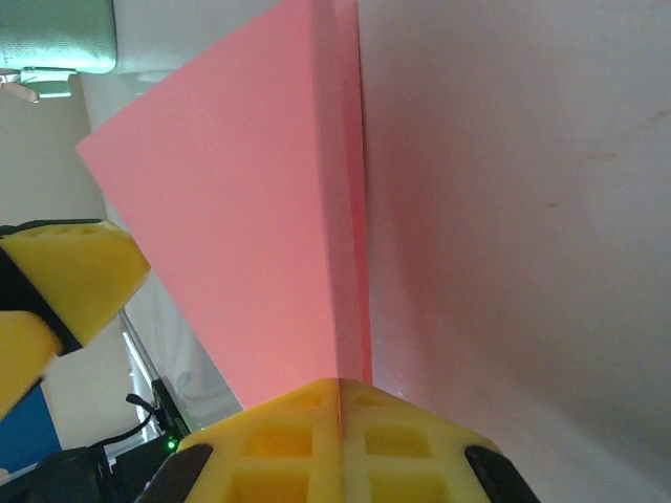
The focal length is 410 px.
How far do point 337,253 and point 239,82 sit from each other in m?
0.07

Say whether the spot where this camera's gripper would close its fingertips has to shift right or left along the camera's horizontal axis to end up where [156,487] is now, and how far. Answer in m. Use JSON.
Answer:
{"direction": "left", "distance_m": 0.025}

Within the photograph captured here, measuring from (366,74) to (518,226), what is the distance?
0.06m

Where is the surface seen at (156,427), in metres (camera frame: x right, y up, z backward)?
(-0.206, -0.205, -0.476)

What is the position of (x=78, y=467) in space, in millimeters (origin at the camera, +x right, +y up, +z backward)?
(-232, -196, -370)

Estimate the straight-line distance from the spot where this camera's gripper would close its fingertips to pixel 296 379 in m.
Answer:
0.07

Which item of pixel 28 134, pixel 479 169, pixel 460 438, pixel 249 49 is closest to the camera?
pixel 460 438

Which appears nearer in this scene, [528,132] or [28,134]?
[528,132]

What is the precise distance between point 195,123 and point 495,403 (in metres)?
0.14

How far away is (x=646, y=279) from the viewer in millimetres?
70

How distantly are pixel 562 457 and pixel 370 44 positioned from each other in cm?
10.9

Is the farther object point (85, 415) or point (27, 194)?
point (85, 415)

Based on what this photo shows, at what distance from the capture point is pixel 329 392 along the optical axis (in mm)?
82

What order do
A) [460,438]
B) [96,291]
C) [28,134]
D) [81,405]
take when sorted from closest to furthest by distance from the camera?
[460,438] < [96,291] < [28,134] < [81,405]

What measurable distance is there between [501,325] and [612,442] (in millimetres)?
30

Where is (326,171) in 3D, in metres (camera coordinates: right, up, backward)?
(-0.002, 0.024, -0.121)

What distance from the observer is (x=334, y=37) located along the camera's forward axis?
0.369 ft

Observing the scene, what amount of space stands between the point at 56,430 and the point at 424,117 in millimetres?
797

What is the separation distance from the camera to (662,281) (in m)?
0.07

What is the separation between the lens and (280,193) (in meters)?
0.14

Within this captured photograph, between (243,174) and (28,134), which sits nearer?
(243,174)

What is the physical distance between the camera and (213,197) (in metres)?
0.16

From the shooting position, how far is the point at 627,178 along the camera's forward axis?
0.225 feet

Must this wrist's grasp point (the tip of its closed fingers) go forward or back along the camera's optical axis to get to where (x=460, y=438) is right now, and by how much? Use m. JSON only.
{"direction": "back", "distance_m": 0.028}

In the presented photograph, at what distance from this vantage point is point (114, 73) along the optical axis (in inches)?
13.02

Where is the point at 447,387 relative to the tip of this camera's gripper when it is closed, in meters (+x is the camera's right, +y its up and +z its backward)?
(0.030, -0.004, -0.019)

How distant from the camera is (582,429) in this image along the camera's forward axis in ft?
0.28
